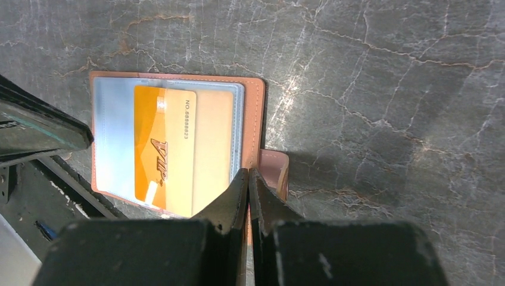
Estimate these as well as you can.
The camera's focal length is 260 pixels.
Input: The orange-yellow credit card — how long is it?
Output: 85 millimetres
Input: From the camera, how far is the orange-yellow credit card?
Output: 170 millimetres
